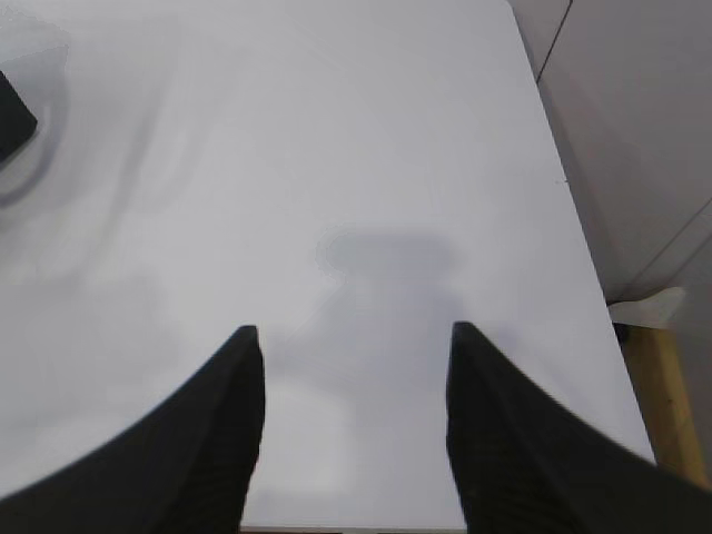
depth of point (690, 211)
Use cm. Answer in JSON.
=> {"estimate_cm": 82.7}
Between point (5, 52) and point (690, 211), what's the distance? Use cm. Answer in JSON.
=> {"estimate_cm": 90.0}
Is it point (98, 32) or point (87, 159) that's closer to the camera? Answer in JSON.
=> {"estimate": "point (87, 159)"}
